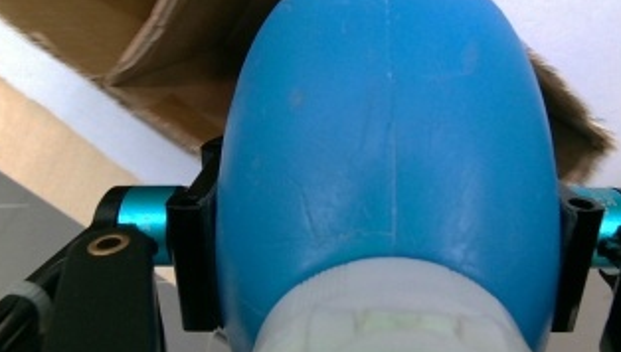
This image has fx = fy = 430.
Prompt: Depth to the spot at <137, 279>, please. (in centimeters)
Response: 6.6 cm

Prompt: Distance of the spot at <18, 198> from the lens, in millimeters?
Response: 1223 mm

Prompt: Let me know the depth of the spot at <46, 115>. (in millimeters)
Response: 358 mm

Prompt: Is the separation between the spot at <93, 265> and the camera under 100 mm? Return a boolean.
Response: True

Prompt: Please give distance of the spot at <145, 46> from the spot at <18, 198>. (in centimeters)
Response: 132.7 cm

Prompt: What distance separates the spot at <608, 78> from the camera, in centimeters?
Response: 28.2 cm

